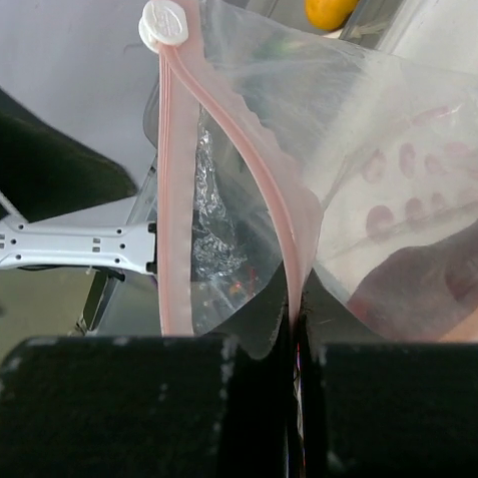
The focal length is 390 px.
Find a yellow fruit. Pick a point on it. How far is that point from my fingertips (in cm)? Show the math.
Where the fingertips would meet: pixel (287, 274), depth ≈ 14.9 cm
Yellow fruit: pixel (328, 12), depth ≈ 48.9 cm
Forward = object depth - fingertip depth = 48.9 - 14.9 = 34.0 cm
Right of the fingertips ≈ 4.9 cm
Down from the fingertips ≈ -29.0 cm
Straight-line distance = √(forward² + right² + down²) = √(34.0² + 4.9² + (-29.0)²) = 45.0 cm
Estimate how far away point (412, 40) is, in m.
0.463
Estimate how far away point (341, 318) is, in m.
0.090
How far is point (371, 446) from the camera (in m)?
0.028
